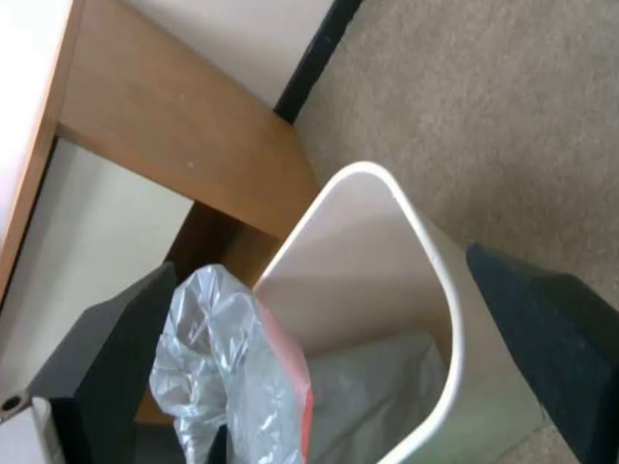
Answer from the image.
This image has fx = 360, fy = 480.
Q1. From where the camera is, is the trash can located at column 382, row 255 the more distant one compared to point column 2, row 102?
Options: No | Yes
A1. No

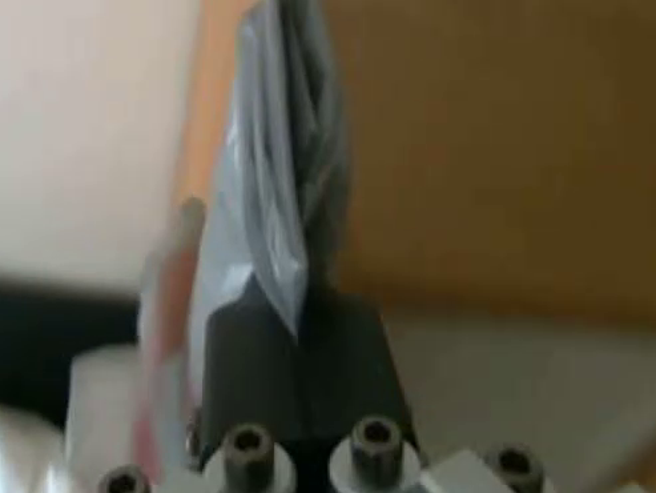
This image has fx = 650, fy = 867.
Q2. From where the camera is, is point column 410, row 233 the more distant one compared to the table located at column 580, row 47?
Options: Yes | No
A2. No

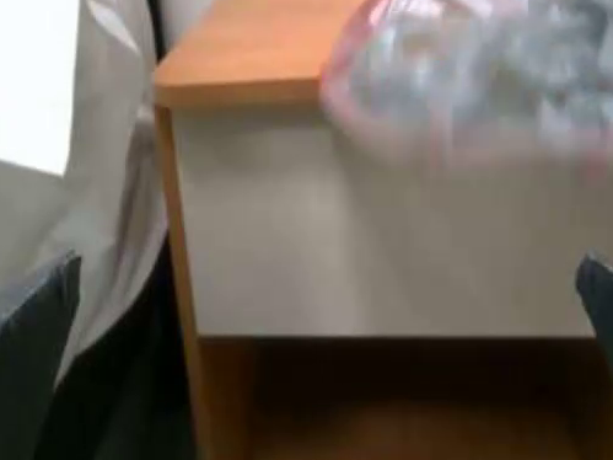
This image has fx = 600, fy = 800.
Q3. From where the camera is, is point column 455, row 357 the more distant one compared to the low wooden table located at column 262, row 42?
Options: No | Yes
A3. Yes

